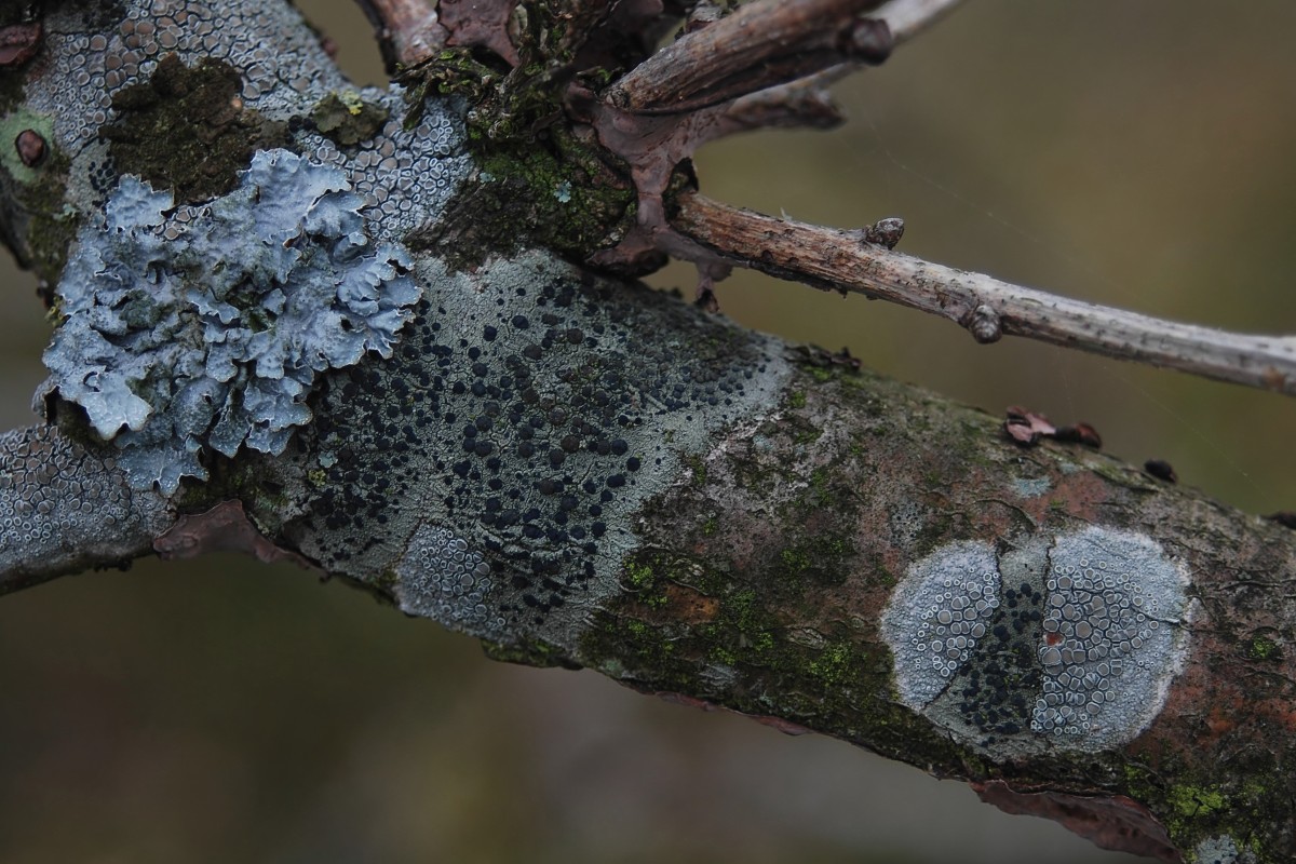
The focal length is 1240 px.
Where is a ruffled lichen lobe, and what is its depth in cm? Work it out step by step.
Position in the image: (220, 313)
Edges: (63, 400), (368, 233)
Apparent size = sqrt((368 - 63)^2 + (400 - 233)^2) = 348 px
True size: about 2.1 cm
Distance = focal length * true size / apparent size = 1240 * 2.1 / 348 = 7.5 cm
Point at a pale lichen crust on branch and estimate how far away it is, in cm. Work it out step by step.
Position in the image: (1041, 638)
Edges: (893, 651), (1186, 629)
Apparent size = sqrt((1186 - 893)^2 + (651 - 629)^2) = 294 px
True size: about 1.8 cm
Distance = focal length * true size / apparent size = 1240 * 1.8 / 294 = 7.6 cm
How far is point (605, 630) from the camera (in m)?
0.08
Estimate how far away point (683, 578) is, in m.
0.08
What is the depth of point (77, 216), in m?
0.08
